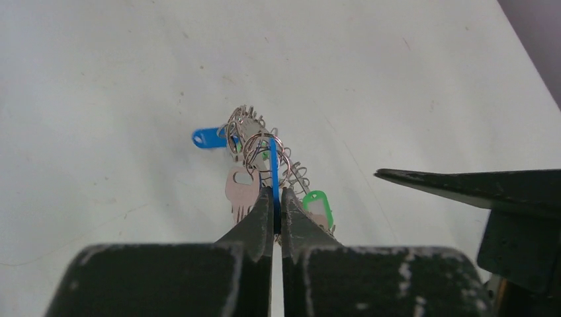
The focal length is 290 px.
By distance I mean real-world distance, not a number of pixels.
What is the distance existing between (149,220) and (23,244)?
126 millimetres

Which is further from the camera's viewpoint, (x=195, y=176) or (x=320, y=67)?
(x=320, y=67)

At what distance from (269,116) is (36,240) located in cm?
30.3

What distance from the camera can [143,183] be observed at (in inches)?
13.45

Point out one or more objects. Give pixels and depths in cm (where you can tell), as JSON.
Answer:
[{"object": "blue tag", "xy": [208, 137], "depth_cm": 36.0}, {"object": "green tag", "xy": [316, 201]}, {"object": "bare metal key", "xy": [241, 188]}]

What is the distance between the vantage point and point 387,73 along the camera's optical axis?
45.2 cm

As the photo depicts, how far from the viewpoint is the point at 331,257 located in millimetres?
34

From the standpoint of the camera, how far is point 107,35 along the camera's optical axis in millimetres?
367

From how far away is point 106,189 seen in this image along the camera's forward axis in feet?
1.087

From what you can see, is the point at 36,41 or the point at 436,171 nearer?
the point at 36,41

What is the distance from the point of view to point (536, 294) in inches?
6.02

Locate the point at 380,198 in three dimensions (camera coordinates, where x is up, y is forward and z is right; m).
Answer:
(-0.057, 0.408, 0.140)

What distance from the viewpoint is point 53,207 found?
12.44 inches

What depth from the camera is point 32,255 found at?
0.995 ft

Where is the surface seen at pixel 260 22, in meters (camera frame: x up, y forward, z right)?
(0.203, 0.420, -0.032)

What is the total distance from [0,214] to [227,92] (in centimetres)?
28.7

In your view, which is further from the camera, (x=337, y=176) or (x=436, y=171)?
(x=436, y=171)

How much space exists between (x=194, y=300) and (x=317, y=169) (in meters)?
0.368
